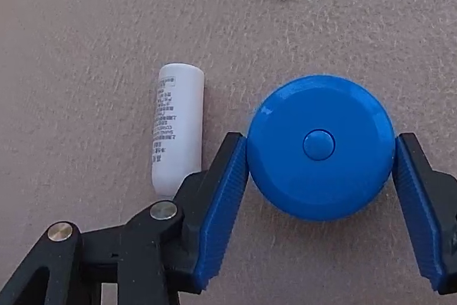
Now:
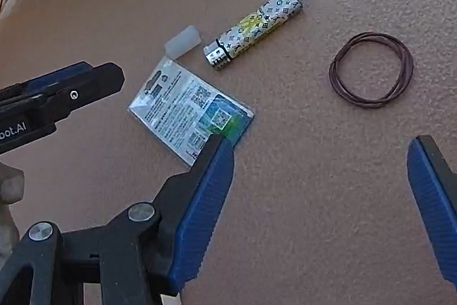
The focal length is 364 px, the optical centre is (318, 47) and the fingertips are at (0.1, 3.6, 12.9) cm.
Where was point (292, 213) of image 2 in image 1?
[406, 51]
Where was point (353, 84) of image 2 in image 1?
out of view
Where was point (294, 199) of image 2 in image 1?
[409, 33]
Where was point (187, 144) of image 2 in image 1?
out of view
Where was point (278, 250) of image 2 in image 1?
[381, 97]
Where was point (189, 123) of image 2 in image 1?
out of view
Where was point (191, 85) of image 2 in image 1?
out of view
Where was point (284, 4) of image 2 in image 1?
out of view
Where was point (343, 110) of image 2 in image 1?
out of view
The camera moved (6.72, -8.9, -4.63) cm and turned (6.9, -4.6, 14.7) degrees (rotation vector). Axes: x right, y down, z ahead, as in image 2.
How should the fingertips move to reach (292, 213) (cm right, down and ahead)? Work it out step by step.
Same point in image 1: (406, 51)
Lens distortion: noticeable, but triangulation still works here
Corrected for the turn = (406, 51) rotated by (-6.9, 4.6, -14.7) degrees = (442, 68)
Parallax in x = 442 − 292 = 150 px
Pixels from centre = 442 − 318 = 124 px
Depth = (focal length × move right − pixels from centre × move ahead) / parallax = (364 × 6.72 − 124 × (-4.63)) / 150 = (2446.08 − (-574.12)) / 150 = 3020.2 / 150 = 20.1 cm
Right of the camera ≈ -1.5 cm
Down from the camera ≈ 9.9 cm
Offset = (right, down, depth) − fingertips = (-1.5, 9.9, 20.1) − (0.1, 3.6, 12.9) = (-1.6, 6.3, 7.2) cm
Is that point where the fingertips would close? no
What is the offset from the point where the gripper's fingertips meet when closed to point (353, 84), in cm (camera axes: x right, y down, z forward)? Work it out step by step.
Same point in image 1: out of view, so can't triangulate
Depth by eye ≈ 22.9 cm
Right of the camera = (x − centre x) × depth / focal length = (353 − 318) × 22.9 / 364 = 2.2 cm
Down from the camera = (y − centre y) × depth / focal length = (84 − 47) × 22.9 / 364 = 2.3 cm
Offset = (right, down, depth) − fingertips = (2.2, 2.3, 22.9) − (0.1, 3.6, 12.9) = (2.1, -1.3, 10.0) cm
Is that point where the fingertips would close? no
